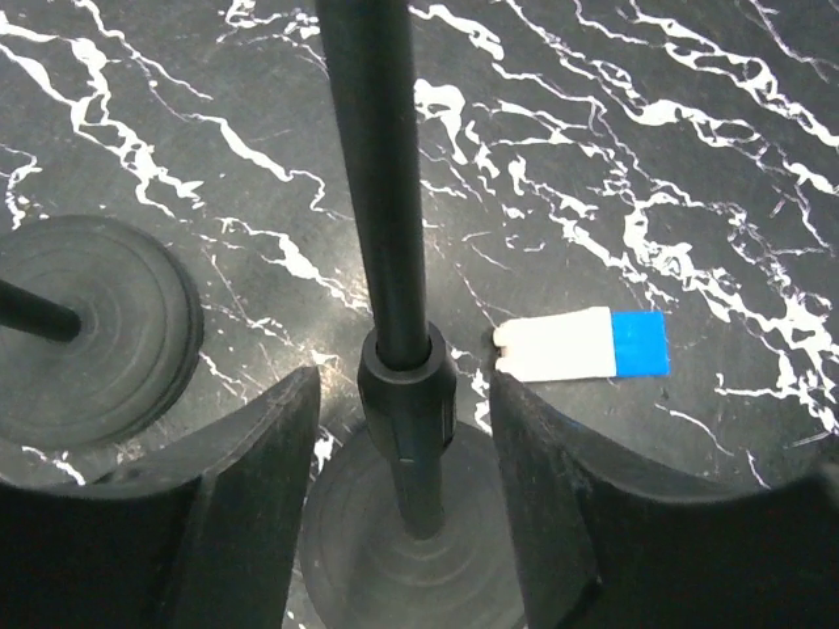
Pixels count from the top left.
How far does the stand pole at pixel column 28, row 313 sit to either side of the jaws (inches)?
Estimate: 6 in to the left.
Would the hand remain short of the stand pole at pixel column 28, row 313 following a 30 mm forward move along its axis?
yes
